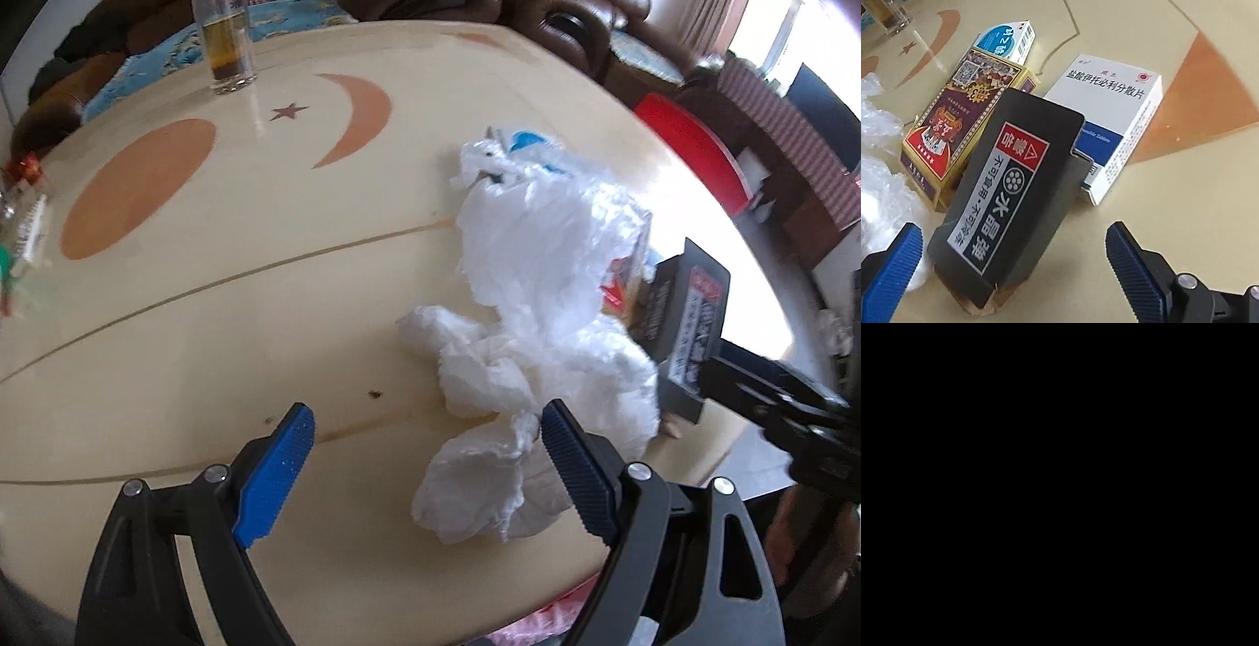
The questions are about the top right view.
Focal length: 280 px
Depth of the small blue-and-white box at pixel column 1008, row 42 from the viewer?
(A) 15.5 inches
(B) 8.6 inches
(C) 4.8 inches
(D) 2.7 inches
(B) 8.6 inches
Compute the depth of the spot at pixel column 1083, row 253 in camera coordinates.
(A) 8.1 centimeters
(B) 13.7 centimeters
(B) 13.7 centimeters
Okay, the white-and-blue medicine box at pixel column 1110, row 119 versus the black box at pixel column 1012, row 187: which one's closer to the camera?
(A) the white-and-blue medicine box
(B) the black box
(B) the black box
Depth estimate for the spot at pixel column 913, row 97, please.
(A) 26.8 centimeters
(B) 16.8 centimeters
(A) 26.8 centimeters
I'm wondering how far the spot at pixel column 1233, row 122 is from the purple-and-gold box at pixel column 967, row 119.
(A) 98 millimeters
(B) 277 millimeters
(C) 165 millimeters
(C) 165 millimeters
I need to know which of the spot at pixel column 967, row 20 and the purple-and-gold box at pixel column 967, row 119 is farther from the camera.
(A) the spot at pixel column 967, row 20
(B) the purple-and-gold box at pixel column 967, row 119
(A) the spot at pixel column 967, row 20
